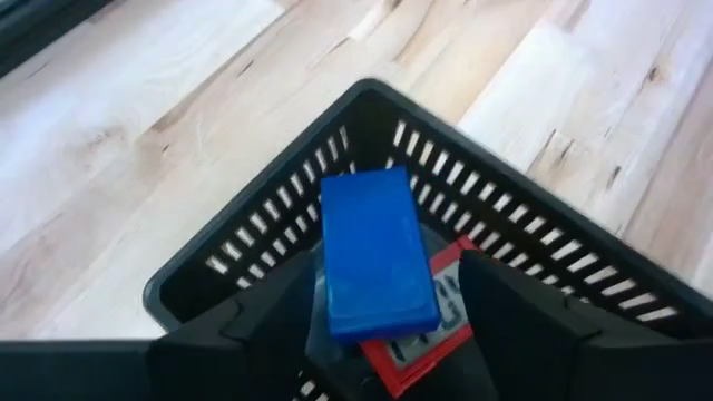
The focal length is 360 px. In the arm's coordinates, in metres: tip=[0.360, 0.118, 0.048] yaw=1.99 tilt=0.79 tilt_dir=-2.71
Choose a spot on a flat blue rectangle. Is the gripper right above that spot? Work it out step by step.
Flat blue rectangle: pixel (373, 265)
Going straight down, the gripper lands at: (390, 276)
Offset right in the image ≈ -0.005 m
Offset up in the image ≈ 0.003 m
Image right, in the arm's axes = (cos(yaw), sin(yaw)) = (cos(1.99), sin(1.99)) = (-0.407, 0.913)
Image up, in the arm's axes = (-sin(yaw), cos(yaw)) = (-0.913, -0.407)
Move = offset right × image right + offset up × image up = -0.005 × (-0.407, 0.913) + 0.003 × (-0.913, -0.407) = (-0.001, -0.006) m
New position = tip + move = (0.360, 0.118) + (-0.001, -0.006) = (0.359, 0.112) m
Length of the move = √((-0.001)² + (-0.006)²) = 0.006 m
Lined up (within 0.02 m)? 0.006 < 0.02, so yes
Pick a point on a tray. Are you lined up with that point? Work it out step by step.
Tray: pixel (241, 262)
Going straight down, the gripper lands at: (390, 276)
Offset right in the image ≈ -0.055 m
Offset up in the image ≈ 0.008 m
Image right, in the arm's axes = (cos(yaw), sin(yaw)) = (cos(1.99), sin(1.99)) = (-0.407, 0.913)
Image up, in the arm's axes = (-sin(yaw), cos(yaw)) = (-0.913, -0.407)
Move = offset right × image right + offset up × image up = -0.055 × (-0.407, 0.913) + 0.008 × (-0.913, -0.407) = (0.015, -0.053) m
New position = tip + move = (0.360, 0.118) + (0.015, -0.053) = (0.375, 0.065) m
Length of the move = √(0.015² + (-0.053)²) = 0.055 m
Lined up (within 0.02 m)? 0.055 ≥ 0.02, so no
